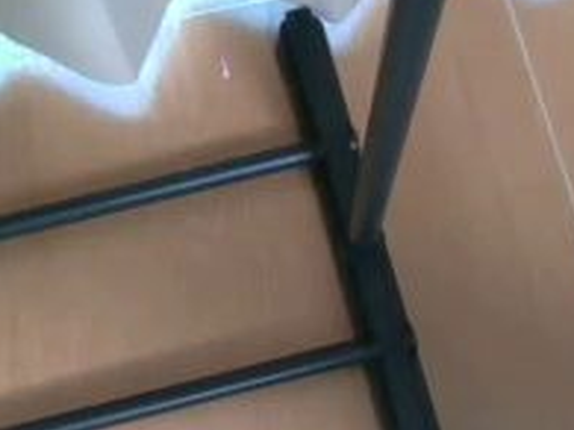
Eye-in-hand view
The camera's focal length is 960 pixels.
lens-to-spot at pixel (57, 178) distance (metres): 0.790
the spot at pixel (57, 178) ↔ the spot at pixel (189, 369) distance (metres): 0.196
the spot at pixel (19, 334) observed depth (metres): 0.742
camera depth of the spot at pixel (316, 390) (metres): 0.727
the spot at pixel (83, 354) depth from viewpoint (metres): 0.736
